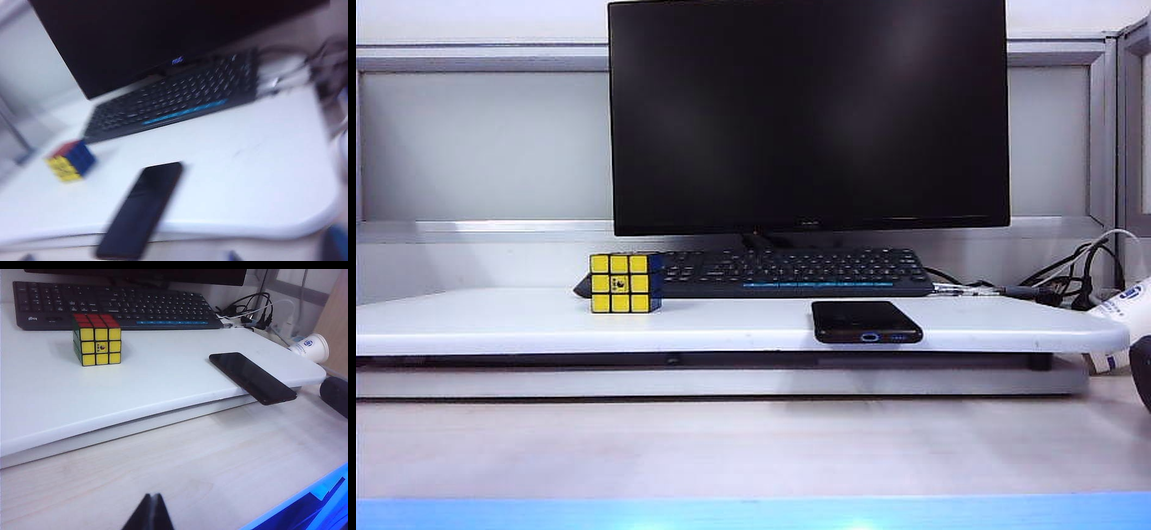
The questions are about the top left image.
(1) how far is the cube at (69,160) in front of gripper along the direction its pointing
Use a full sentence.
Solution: In the pointing direction, the distance still to close between the jaws and the cube at (69,160) is 35.2 centimetres.
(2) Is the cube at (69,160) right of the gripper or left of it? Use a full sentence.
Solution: Relative to my fingers, the cube at (69,160) is on my left.
